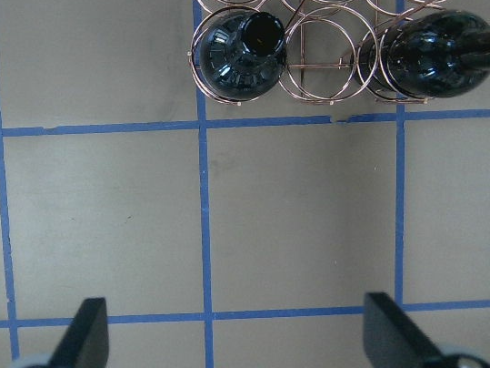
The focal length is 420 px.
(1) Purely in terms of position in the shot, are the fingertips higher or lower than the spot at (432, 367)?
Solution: higher
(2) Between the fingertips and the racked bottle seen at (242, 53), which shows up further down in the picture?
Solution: the fingertips
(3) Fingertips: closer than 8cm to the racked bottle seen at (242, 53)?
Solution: no
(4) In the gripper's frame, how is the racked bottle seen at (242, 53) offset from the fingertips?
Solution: 1.2cm right; 10.7cm up; 10.0cm forward
